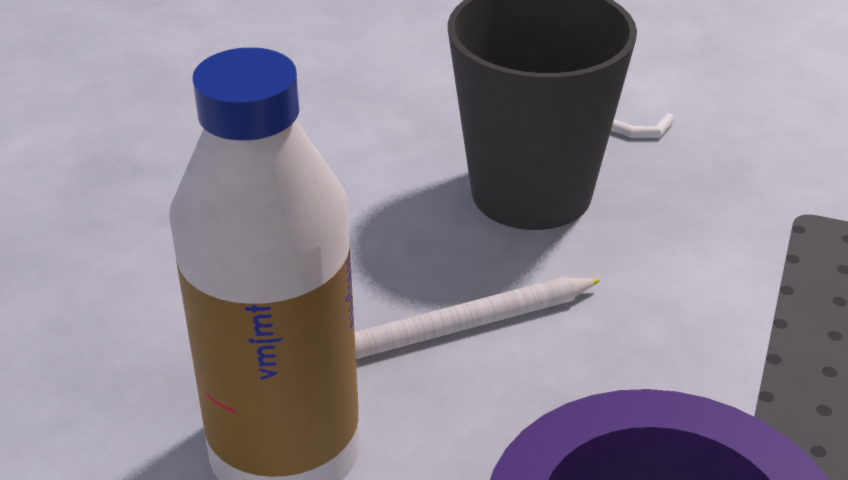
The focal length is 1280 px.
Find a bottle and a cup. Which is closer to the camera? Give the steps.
Bottle: at (266, 279), depth ≈ 38.3 cm
Cup: at (538, 116), depth ≈ 51.8 cm
Depths: 38.3 < 51.8
Answer: bottle
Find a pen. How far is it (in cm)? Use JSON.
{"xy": [469, 315], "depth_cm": 51.1}
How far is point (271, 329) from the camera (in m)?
0.395
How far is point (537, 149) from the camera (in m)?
0.531
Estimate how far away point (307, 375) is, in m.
0.413
